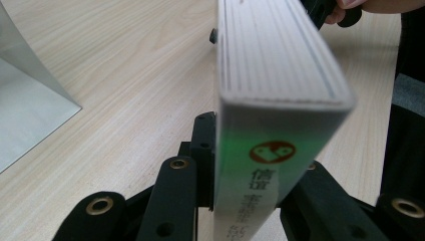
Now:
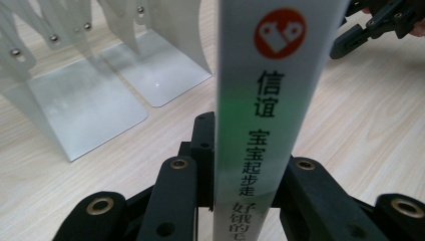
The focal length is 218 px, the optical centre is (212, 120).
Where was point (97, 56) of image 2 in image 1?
out of view
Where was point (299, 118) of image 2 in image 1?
moved
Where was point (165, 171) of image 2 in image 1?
on the gripper
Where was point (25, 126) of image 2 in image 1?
out of view
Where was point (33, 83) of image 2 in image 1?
out of view
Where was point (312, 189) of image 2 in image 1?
on the gripper
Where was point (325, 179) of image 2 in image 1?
on the gripper
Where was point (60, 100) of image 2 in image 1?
out of view
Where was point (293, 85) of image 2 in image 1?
moved
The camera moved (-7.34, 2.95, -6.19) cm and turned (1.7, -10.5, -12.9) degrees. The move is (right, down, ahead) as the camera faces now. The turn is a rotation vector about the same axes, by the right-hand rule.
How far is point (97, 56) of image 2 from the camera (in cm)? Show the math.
Same point in image 1: out of view, so can't triangulate
Depth ≈ 28.5 cm
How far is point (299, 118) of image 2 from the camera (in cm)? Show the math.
Same point in image 1: it moved, so can't triangulate
Depth ≈ 5.1 cm
